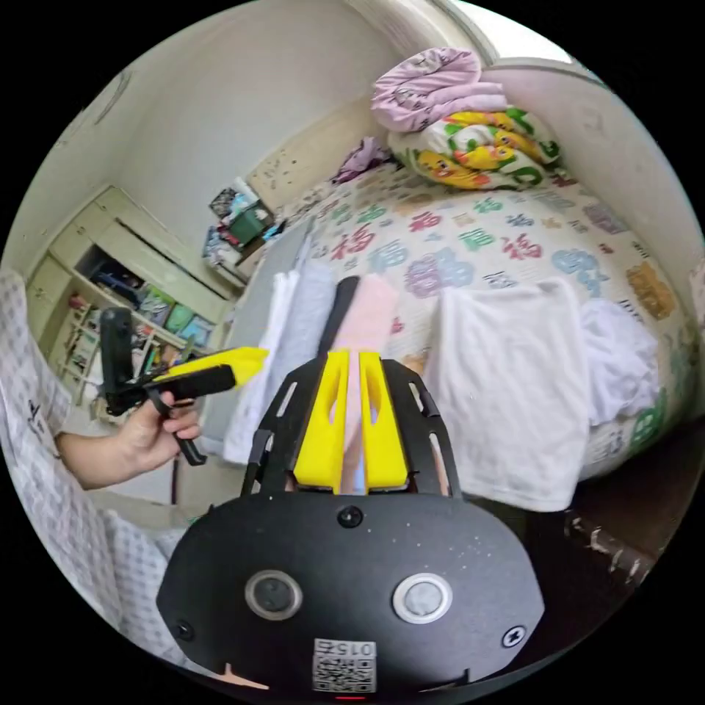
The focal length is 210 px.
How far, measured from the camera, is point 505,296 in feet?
1.407

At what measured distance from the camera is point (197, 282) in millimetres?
2604

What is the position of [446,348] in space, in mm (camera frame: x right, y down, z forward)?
(225, -24, 464)

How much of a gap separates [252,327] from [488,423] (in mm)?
1223

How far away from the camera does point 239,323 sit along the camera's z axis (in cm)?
128.8

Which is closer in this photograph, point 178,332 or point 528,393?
point 528,393

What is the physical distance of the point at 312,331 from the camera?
1.343ft

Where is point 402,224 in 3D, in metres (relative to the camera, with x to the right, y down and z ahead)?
(0.232, -0.622, 0.825)

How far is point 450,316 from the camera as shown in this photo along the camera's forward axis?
0.481 meters

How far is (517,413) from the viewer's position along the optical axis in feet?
1.103

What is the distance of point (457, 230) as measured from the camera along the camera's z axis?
639 millimetres

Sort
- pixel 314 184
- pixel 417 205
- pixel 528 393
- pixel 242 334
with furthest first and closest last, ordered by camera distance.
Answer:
pixel 314 184 > pixel 242 334 > pixel 417 205 > pixel 528 393

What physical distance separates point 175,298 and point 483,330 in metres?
3.646

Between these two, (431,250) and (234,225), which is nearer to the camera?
(431,250)

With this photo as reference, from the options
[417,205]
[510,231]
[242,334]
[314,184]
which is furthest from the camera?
[314,184]

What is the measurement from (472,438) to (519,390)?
144 mm

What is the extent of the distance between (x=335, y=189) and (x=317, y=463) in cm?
234.1

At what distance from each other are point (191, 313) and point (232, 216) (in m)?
1.611

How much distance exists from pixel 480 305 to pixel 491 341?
0.106 meters

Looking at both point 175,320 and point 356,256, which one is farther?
point 175,320

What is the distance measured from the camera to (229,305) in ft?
10.174

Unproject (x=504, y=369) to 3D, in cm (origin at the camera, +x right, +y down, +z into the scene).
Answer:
(33.4, 2.3, 38.0)

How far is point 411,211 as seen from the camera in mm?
841
